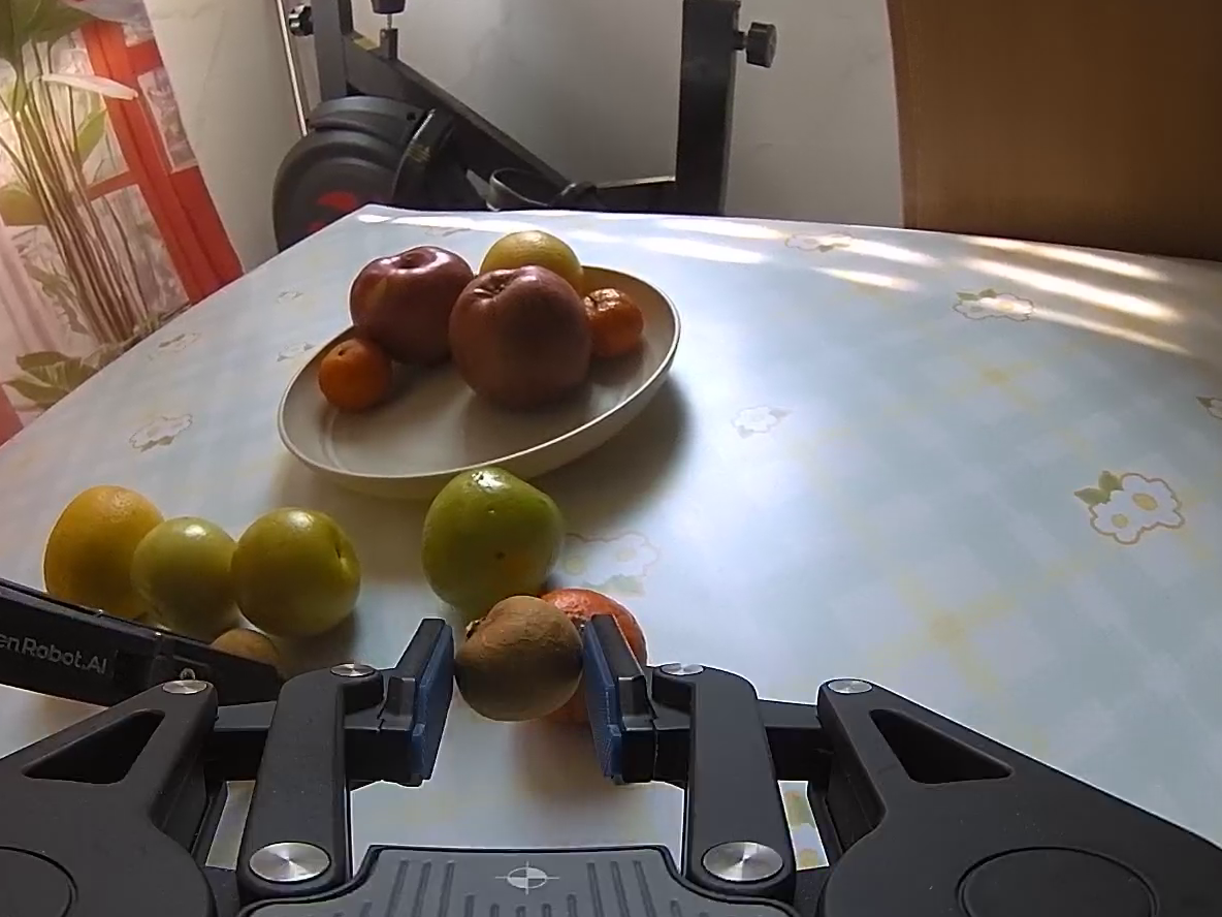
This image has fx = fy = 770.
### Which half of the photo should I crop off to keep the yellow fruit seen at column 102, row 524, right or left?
Right.

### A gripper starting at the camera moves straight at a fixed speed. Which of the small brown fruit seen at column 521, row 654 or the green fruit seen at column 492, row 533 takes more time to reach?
The green fruit.

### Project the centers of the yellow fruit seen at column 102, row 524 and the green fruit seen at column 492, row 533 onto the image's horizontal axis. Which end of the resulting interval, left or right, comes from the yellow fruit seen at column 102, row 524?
Left.

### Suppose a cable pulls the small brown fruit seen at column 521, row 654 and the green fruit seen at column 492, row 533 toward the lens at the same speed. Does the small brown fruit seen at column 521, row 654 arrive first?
Yes.

